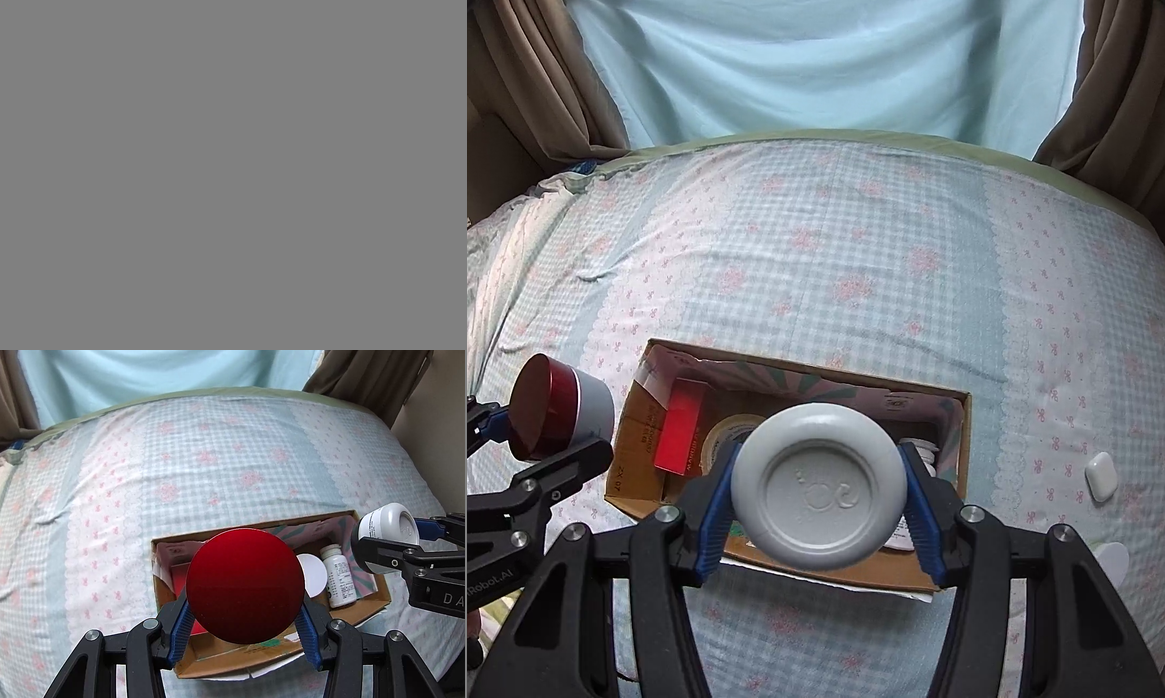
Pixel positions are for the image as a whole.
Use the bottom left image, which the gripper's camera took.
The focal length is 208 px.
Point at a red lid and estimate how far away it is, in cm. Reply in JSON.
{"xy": [245, 586], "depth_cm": 8.7}
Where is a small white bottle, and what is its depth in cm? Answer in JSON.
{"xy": [339, 577], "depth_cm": 31.4}
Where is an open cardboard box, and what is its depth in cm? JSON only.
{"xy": [211, 663], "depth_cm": 22.3}
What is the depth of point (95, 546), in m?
0.315
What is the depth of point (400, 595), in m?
0.357
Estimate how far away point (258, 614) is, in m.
0.084
